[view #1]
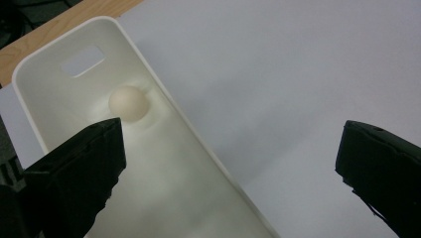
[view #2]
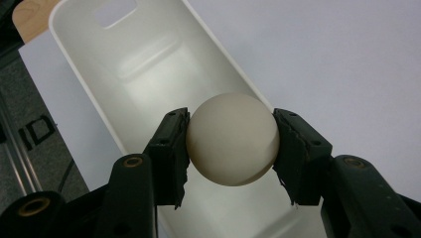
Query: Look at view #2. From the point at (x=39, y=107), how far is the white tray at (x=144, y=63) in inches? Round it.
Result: approx 44 in
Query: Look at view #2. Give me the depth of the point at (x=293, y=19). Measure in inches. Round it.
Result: Somewhere near 10 in.
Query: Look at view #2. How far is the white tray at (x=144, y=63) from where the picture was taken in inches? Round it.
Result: Maybe 10 in.
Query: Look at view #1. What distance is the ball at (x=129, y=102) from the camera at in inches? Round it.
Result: It's about 9 in away.
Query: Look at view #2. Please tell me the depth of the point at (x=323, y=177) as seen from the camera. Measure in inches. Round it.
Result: 3 in, roughly.
